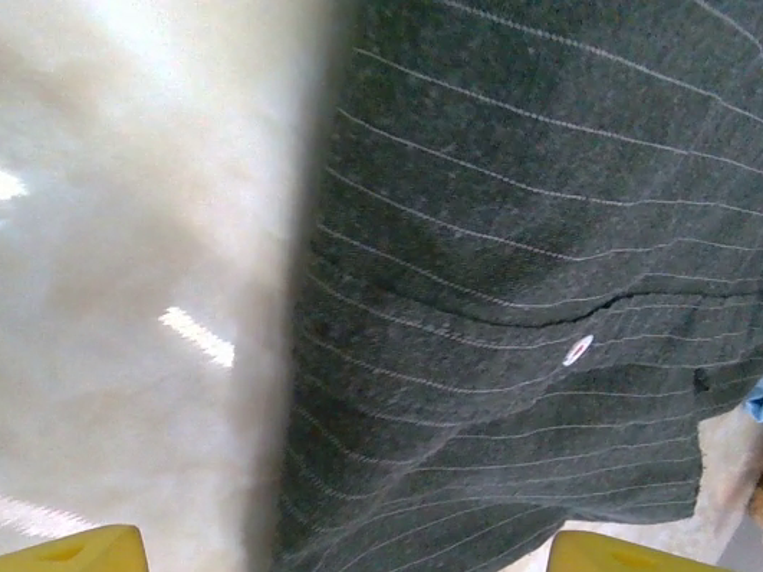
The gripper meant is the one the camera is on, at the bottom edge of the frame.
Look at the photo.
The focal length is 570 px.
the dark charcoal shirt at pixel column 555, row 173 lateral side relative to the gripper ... right
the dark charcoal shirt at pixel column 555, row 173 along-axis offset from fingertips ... 1.5 in
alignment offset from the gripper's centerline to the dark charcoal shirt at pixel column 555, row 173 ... right: 1.5 in, then up: 2.2 in
